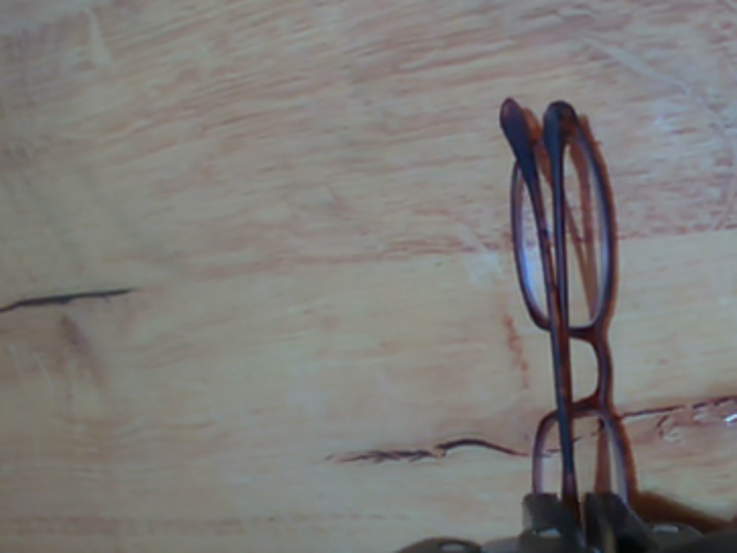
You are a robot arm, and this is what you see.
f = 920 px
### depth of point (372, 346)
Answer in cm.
27.2 centimeters

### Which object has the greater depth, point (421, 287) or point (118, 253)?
Point (118, 253)

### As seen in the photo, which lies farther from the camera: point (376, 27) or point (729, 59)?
Point (376, 27)

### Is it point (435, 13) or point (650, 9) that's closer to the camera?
Point (650, 9)

